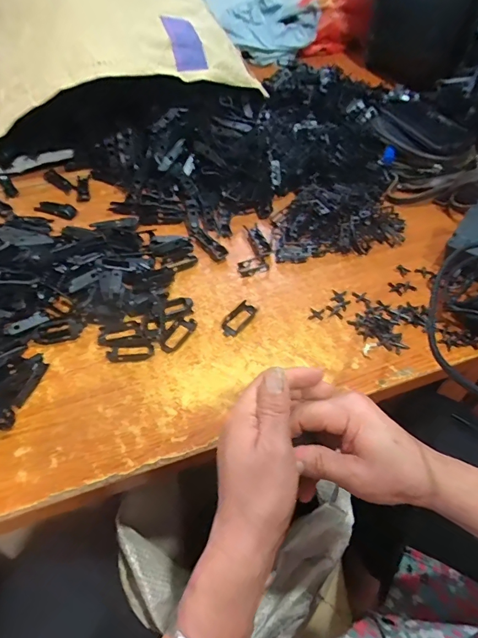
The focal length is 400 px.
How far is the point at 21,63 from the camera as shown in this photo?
1.888 feet

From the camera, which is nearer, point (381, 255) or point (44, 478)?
point (44, 478)

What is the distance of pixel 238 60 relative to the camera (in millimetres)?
698

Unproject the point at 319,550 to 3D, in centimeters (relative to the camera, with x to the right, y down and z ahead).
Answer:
(8.4, 24.3, 42.3)

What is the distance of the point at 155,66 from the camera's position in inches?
23.20

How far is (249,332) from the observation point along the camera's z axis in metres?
0.453

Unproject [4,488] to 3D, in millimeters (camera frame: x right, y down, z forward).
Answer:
(-200, 145, 343)

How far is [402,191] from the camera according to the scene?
633 millimetres

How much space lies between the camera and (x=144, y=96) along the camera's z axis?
613 mm

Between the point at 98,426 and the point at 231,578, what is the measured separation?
0.635 ft

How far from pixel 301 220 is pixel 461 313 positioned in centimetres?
23.5

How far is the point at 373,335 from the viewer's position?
455 mm

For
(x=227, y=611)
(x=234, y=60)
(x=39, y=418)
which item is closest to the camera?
(x=227, y=611)

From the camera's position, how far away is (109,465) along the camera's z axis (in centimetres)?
35.5

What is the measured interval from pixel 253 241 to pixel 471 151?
0.414 m

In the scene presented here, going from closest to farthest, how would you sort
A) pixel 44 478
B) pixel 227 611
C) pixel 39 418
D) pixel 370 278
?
pixel 227 611, pixel 44 478, pixel 39 418, pixel 370 278

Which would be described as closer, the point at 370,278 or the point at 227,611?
the point at 227,611

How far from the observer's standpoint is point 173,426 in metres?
0.381

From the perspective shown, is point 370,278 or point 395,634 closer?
point 395,634

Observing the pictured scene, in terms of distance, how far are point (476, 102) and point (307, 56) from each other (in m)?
0.521

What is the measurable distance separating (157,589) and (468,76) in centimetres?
94.1

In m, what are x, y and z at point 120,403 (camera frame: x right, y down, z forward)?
(-0.116, 0.083, 0.396)

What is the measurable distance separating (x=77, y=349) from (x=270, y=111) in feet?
1.705
